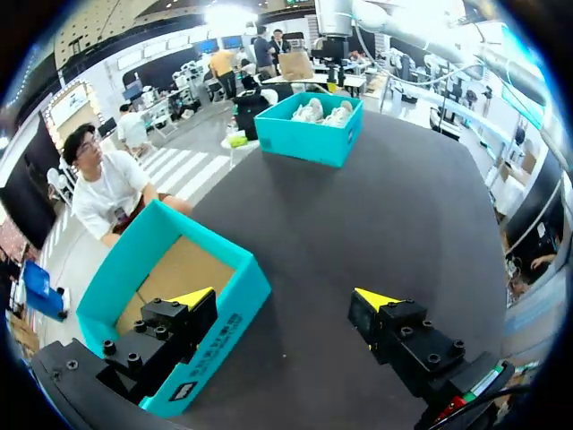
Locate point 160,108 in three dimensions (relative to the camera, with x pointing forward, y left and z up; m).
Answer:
(3.397, 3.113, 2.785)

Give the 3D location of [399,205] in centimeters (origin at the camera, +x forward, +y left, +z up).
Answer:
(44.5, -31.2, 3.8)

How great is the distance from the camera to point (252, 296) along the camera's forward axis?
28.2cm

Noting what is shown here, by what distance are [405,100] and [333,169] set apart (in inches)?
188.03

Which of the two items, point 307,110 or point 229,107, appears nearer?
point 307,110

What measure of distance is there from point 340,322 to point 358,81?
2439 millimetres

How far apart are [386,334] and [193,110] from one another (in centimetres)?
557.1

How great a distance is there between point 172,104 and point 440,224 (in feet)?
20.091

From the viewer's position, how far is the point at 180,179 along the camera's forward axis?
2015mm

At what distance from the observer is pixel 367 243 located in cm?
39.1

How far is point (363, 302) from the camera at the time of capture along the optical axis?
0.090 m

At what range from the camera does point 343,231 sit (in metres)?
0.418

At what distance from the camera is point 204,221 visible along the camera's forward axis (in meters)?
0.483

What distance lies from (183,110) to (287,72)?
12.345 ft

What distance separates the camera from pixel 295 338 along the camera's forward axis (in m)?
0.290

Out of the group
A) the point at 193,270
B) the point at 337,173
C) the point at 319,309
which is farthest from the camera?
the point at 337,173

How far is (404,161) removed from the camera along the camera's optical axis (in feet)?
1.844

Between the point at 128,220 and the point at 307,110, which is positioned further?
the point at 128,220

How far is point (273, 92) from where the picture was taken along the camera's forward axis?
1.318 meters

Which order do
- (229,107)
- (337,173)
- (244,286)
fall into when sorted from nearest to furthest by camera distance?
(244,286) < (337,173) < (229,107)

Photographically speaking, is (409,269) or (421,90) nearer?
(409,269)

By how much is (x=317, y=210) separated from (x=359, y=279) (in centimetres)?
20.1

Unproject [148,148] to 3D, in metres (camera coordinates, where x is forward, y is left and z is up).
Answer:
(2.920, 2.774, 1.453)
